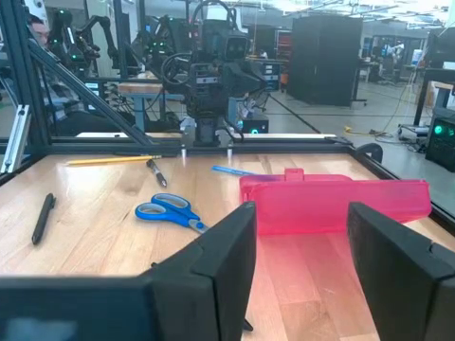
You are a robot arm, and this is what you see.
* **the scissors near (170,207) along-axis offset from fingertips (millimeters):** 310
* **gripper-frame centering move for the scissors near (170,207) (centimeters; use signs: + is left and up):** 17, -16
